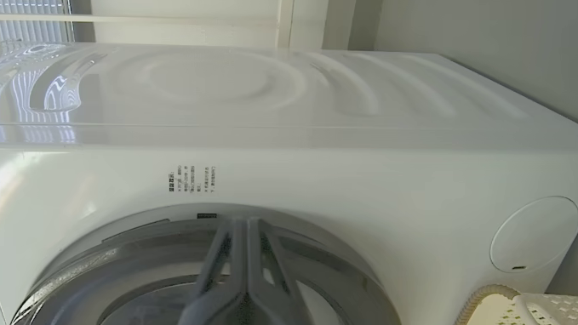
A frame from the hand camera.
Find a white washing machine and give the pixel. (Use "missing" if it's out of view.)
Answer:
x=285, y=179
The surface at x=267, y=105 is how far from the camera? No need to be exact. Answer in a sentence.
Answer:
Measured from the camera, the surface at x=267, y=105 is 18 inches away.
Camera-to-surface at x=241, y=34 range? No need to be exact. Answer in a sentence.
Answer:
The estimated depth of the surface at x=241, y=34 from the camera is 46 inches.
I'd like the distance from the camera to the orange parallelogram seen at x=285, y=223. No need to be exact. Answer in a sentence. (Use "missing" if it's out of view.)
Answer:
missing
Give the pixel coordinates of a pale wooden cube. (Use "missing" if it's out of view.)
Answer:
missing
